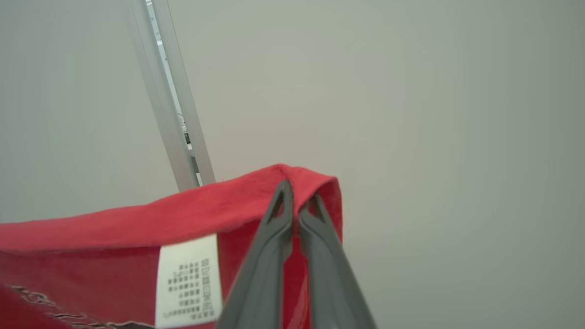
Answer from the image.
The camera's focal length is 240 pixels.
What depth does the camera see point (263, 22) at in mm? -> 414 millimetres
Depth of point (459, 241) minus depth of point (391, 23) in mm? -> 62 millimetres
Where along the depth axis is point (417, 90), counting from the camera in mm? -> 416 millimetres
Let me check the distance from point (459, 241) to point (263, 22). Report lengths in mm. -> 539 millimetres
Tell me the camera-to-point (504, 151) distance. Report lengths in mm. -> 424 millimetres
